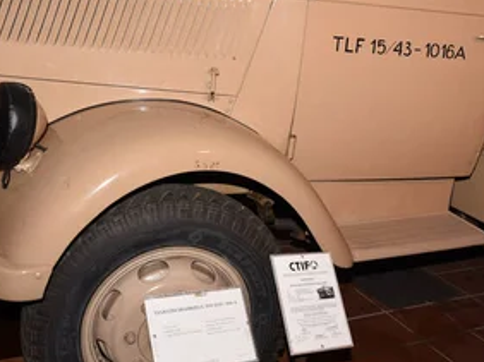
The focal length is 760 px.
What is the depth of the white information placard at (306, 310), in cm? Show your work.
Opposite edges: (302, 253), (322, 352)
Actual span ≈ 31.2 cm
Span in the image = √((322 - 302)² + (352 - 253)²) = 101 px
Depth = focal length × actual span / span in the image = 760 × 31.2 / 101 = 234.8 cm
